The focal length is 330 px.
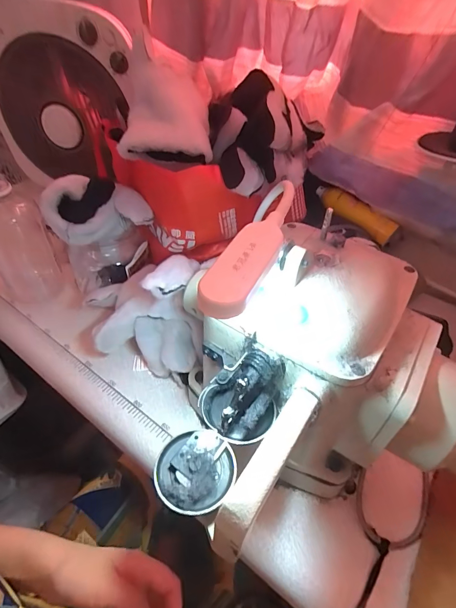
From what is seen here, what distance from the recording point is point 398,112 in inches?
18.22

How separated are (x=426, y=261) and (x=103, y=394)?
573 mm

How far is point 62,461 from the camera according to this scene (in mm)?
1133

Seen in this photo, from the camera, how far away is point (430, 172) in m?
0.520

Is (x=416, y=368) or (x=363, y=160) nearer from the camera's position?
(x=416, y=368)

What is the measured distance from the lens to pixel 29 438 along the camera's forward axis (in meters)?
1.134

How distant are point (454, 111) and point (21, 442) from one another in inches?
55.22

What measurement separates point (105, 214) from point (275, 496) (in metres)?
0.404

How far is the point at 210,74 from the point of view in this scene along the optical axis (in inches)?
23.95

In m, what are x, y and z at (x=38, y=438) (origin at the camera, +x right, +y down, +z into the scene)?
(-0.646, 0.460, 1.142)

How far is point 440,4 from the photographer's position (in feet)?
1.299

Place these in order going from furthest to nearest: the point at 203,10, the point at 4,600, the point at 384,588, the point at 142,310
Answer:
the point at 203,10 > the point at 142,310 > the point at 384,588 > the point at 4,600

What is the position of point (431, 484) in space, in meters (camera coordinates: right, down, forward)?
(0.225, 0.199, 0.370)

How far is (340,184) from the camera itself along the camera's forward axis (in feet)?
1.846

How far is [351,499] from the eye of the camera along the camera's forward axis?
365mm

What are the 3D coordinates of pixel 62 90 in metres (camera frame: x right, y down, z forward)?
(-0.314, -0.406, 0.635)

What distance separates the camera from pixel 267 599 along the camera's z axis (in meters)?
0.432

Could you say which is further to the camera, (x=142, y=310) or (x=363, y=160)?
(x=363, y=160)

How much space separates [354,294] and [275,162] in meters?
0.213

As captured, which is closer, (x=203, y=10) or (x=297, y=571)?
(x=297, y=571)

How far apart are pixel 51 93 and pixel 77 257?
364mm

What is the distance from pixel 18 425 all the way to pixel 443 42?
141.6 cm

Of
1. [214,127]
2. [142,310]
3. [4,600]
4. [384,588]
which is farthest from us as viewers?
[214,127]
